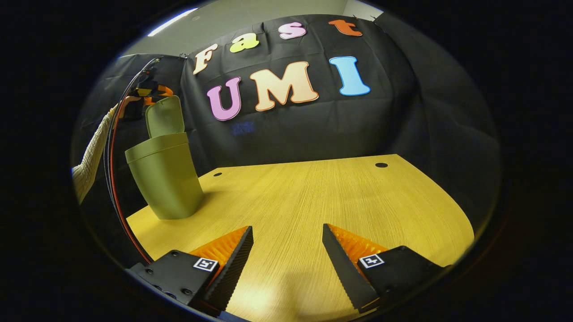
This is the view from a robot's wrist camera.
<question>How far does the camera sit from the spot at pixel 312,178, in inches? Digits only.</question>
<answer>20.0</answer>
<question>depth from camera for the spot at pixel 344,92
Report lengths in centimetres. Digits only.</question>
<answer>53.5</answer>
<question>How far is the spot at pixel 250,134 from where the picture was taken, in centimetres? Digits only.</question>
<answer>78.2</answer>
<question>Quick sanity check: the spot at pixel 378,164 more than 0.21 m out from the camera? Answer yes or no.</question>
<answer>yes</answer>
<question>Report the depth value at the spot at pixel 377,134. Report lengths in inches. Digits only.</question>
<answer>22.5</answer>
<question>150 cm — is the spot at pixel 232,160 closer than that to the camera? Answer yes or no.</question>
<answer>yes</answer>
